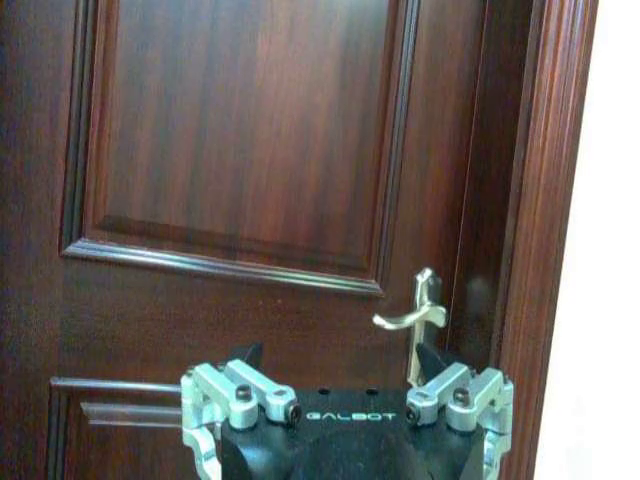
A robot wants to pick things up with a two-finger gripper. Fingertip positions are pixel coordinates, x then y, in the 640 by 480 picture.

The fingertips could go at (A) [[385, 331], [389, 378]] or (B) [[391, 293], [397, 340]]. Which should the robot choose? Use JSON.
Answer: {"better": "B", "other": "misses"}

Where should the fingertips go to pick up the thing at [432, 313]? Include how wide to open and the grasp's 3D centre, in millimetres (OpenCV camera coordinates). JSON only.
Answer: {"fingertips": [[405, 293], [405, 332]], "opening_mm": 45, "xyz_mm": [120, 81, 489]}

